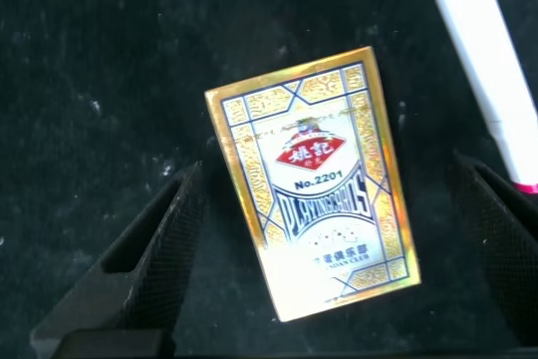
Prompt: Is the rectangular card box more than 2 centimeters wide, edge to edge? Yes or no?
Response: yes

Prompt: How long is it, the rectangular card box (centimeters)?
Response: 9.4 centimeters

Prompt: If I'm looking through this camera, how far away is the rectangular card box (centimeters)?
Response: 11.5 centimeters

